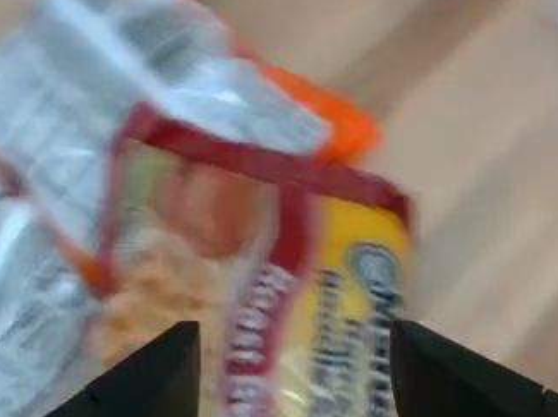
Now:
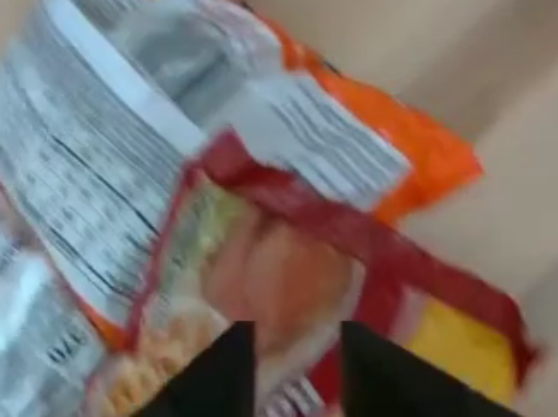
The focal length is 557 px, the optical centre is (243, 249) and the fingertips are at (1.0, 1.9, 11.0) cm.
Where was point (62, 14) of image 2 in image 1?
[63, 0]
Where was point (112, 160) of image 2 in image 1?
[102, 114]
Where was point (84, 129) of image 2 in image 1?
[78, 90]
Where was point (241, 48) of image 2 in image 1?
[202, 35]
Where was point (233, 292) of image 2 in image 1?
[178, 218]
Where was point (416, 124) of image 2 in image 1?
[332, 101]
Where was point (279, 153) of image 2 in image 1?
[230, 113]
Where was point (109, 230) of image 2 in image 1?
[92, 172]
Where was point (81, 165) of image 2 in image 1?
[72, 120]
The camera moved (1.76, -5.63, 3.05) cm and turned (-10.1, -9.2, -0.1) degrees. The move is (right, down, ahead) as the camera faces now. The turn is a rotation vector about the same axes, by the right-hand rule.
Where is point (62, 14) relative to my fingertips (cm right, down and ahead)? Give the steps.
Match in image 1: (63, 0)
Lens distortion: small
With the camera's turn undone = (63, 0) rotated by (10.1, 9.2, 0.1) degrees = (146, -116)
Disparity in y = -116 − 14 = -130 px
Pixels from centre = -116 − 249 = -365 px
Depth = (focal length × move down − pixels from centre × move ahead) ÷ disparity = (557 × (-5.63) − (-365) × 3.05) ÷ (-130) = (-3135.91 − (-1113.25)) ÷ (-130) = -2022.66 ÷ (-130) = 15.6 cm
Right of the camera = (x − centre x) × depth ÷ focal length = (62 − 243) × 15.6 ÷ 557 = -5.1 cm
Down from the camera = (y − centre y) × depth ÷ focal length = (14 − 249) × 15.6 ÷ 557 = -6.6 cm
From the fingertips = (right, down, depth) − fingertips = (-5.1, -6.6, 15.6) − (1.0, 1.9, 11.0) = (-6.1, -8.5, 4.6) cm
Between the fingers? no
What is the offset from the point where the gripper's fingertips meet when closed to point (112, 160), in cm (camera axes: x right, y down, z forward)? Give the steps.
Match in image 1: (102, 114)
Lens distortion: small
With the camera's turn undone = (102, 114) rotated by (10.1, 9.2, 0.1) degrees = (189, 9)
Disparity in y = 9 − 160 = -151 px
Pixels from centre = 9 − 249 = -240 px
Depth = (focal length × move down − pixels from centre × move ahead) ÷ disparity = (557 × (-5.63) − (-240) × 3.05) ÷ (-151) = (-3135.91 − (-732)) ÷ (-151) = -2403.91 ÷ (-151) = 15.9 cm
Right of the camera = (x − centre x) × depth ÷ focal length = (112 − 243) × 15.9 ÷ 557 = -3.7 cm
Down from the camera = (y − centre y) × depth ÷ focal length = (160 − 249) × 15.9 ÷ 557 = -2.5 cm
From the fingertips = (right, down, depth) − fingertips = (-3.7, -2.5, 15.9) − (1.0, 1.9, 11.0) = (-4.7, -4.4, 4.9) cm
Between the fingers? no
